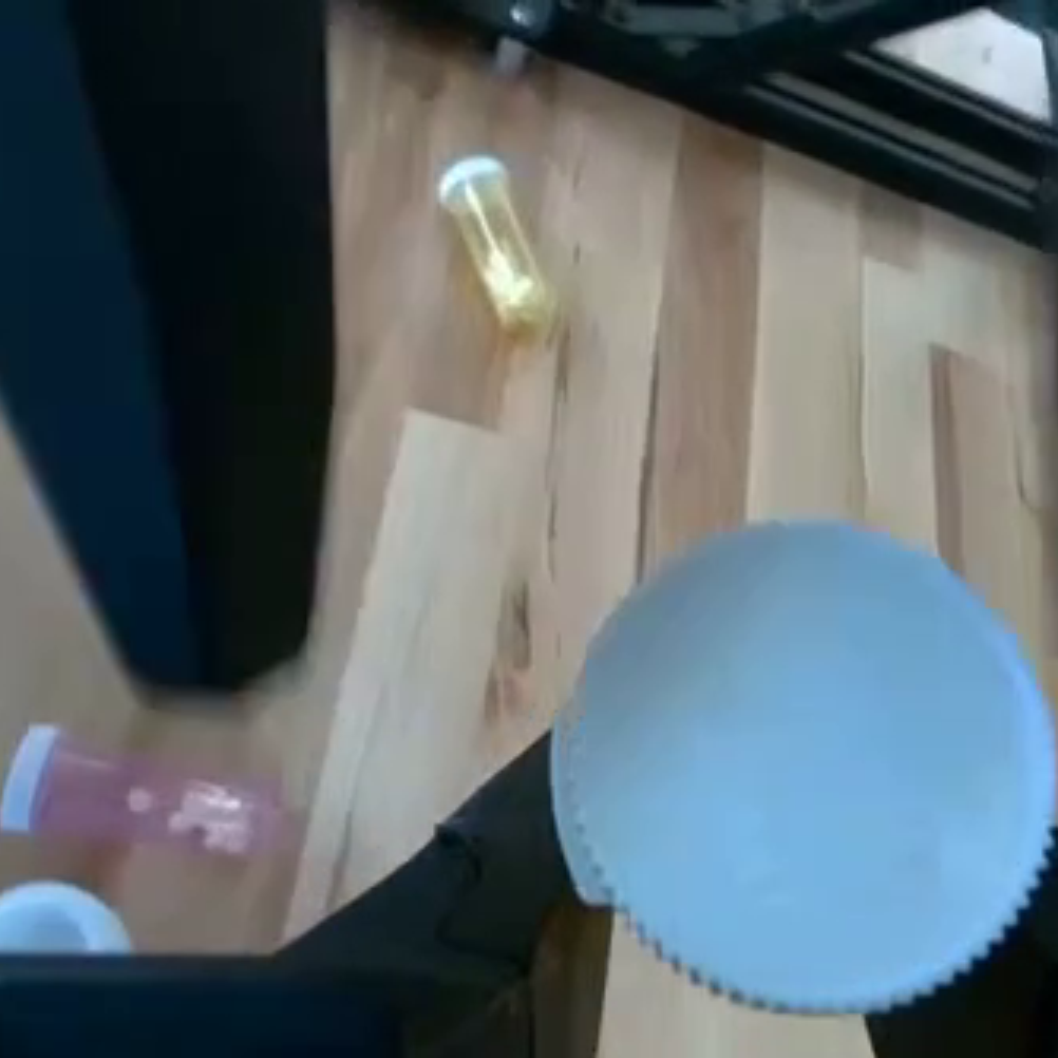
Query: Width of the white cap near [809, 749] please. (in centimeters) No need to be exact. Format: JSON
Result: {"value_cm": 3}
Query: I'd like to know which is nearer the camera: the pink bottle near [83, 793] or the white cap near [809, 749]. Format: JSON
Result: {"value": "white cap"}
